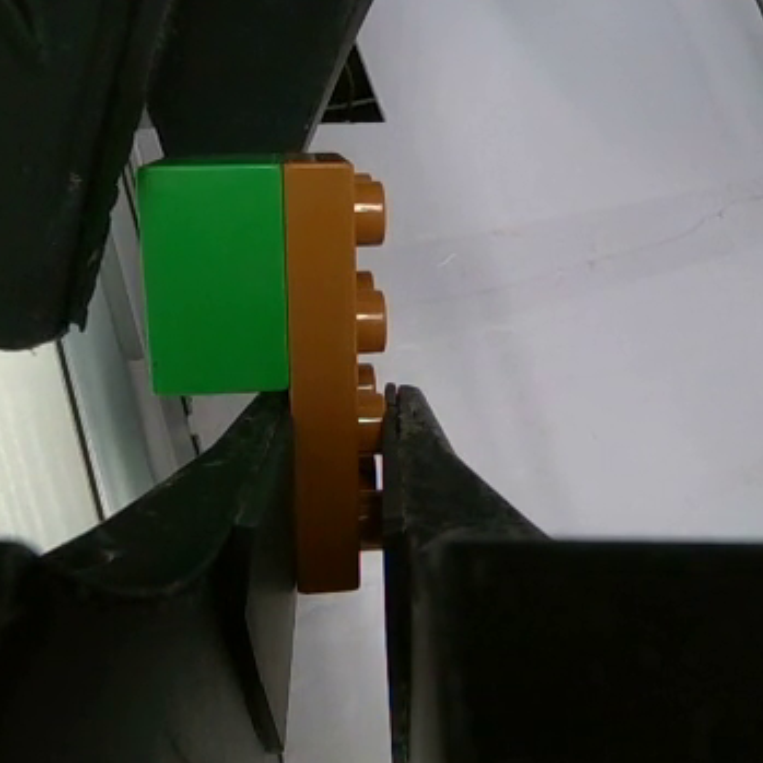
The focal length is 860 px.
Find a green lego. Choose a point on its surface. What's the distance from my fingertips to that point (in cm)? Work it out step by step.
Where the fingertips would meet: pixel (346, 404), depth ≈ 14.9 cm
Green lego: pixel (210, 213), depth ≈ 11.6 cm
Ahead = object depth - fingertip depth = 11.6 - 14.9 = -3.3 cm
Right of the fingertips ≈ -1.7 cm
Down from the fingertips ≈ -2.9 cm
Straight-line distance = √(ahead² + right² + down²) = √((-3.3)² + (-1.7)² + (-2.9)²) = 4.7 cm
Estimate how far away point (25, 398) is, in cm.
30.6
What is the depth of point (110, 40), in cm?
9.3
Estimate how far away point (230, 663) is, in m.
0.074
